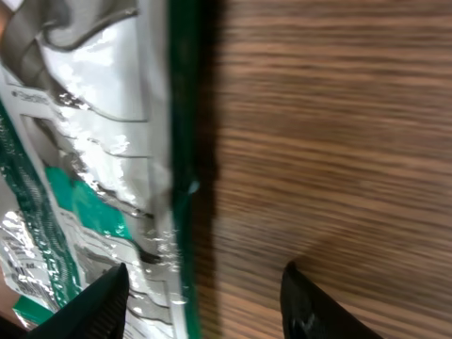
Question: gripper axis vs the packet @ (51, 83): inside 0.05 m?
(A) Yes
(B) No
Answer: B

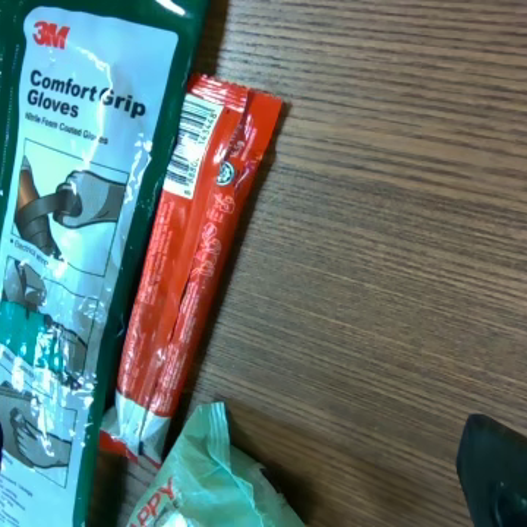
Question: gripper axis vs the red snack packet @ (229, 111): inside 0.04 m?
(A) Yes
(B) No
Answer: B

